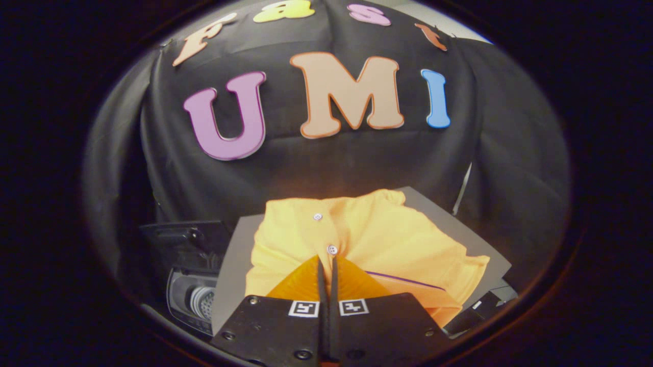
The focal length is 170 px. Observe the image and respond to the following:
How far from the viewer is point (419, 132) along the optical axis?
0.503 meters

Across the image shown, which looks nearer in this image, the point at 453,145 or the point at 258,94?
the point at 258,94

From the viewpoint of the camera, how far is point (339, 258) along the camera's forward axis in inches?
5.39

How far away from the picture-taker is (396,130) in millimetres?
484

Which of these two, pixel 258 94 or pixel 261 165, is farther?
pixel 261 165

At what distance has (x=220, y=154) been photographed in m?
0.446

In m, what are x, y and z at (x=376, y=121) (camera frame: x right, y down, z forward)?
(0.138, -0.238, 0.453)

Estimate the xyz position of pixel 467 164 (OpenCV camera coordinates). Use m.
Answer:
(0.707, -0.154, 0.647)

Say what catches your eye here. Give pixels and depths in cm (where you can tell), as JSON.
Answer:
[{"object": "grey board", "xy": [231, 270], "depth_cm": 17.5}, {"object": "yellow shirt", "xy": [377, 239]}]

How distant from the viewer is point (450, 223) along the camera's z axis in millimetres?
223

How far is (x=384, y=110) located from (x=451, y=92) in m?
0.385

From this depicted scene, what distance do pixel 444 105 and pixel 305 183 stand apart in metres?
0.636

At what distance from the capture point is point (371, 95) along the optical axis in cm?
40.2

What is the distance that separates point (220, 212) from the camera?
0.546 metres

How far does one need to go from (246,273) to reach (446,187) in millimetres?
862

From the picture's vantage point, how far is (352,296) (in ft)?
0.255

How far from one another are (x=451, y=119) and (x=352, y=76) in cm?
45.8

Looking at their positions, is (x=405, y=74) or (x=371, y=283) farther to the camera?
(x=405, y=74)
